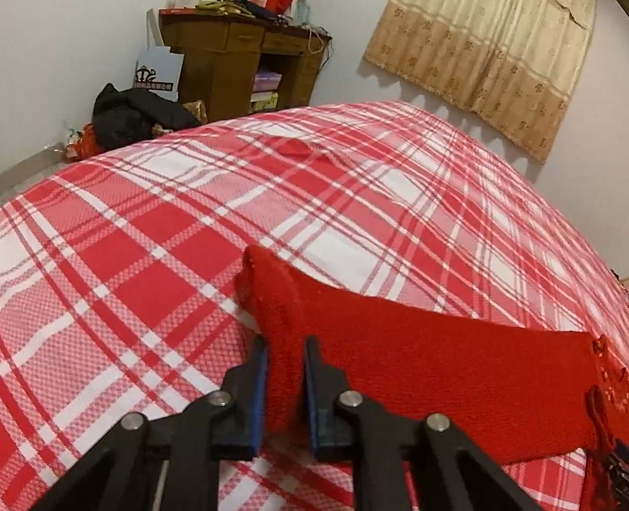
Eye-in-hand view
[INFO] farthest of point (264, 102) and point (194, 412): point (264, 102)
[INFO] camera depth of point (156, 347): 11.2 centimetres
[INFO] point (440, 435) camera distance: 5.7 centimetres
[INFO] lens-to-point (384, 92) distance: 192.5 centimetres
[INFO] point (454, 378) camera range: 15.2 centimetres
